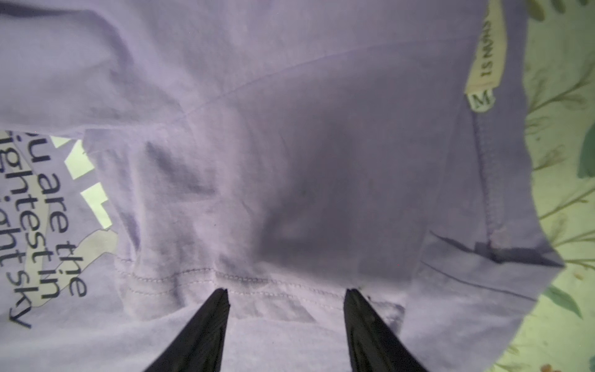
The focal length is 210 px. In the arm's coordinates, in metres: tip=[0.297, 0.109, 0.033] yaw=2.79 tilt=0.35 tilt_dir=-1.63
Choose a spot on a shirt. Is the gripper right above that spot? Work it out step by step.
Shirt: at (289, 161)
Where the gripper would land: (289, 271)
Error right in the image: about 0.000 m
Error up in the image: about 0.058 m
Image right, in the arm's axes = (cos(yaw), sin(yaw)) = (cos(2.79), sin(2.79)) = (-0.939, 0.344)
Image up, in the arm's axes = (-sin(yaw), cos(yaw)) = (-0.344, -0.939)
Move = error right * image right + error up * image up = 0.000 * (-0.939, 0.344) + 0.058 * (-0.344, -0.939) = (-0.020, -0.054) m
Target = tip + move = (0.297, 0.109) + (-0.020, -0.054) = (0.277, 0.055) m
Distance to move = sqrt((-0.020)^2 + (-0.054)^2) = 0.058 m
Lined up (within 0.02 m)? 0.058 >= 0.02, so no
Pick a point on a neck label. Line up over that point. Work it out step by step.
Neck label: at (486, 61)
Where the gripper would land: (289, 271)
Error right in the image: about 0.087 m
Error up in the image: about 0.099 m
Image right, in the arm's axes = (cos(yaw), sin(yaw)) = (cos(2.79), sin(2.79)) = (-0.939, 0.344)
Image up, in the arm's axes = (-sin(yaw), cos(yaw)) = (-0.344, -0.939)
Move = error right * image right + error up * image up = 0.087 * (-0.939, 0.344) + 0.099 * (-0.344, -0.939) = (-0.116, -0.063) m
Target = tip + move = (0.297, 0.109) + (-0.116, -0.063) = (0.181, 0.046) m
Distance to move = sqrt((-0.116)^2 + (-0.063)^2) = 0.132 m
Lined up before moving (within 0.02 m)? 0.132 >= 0.02, so no
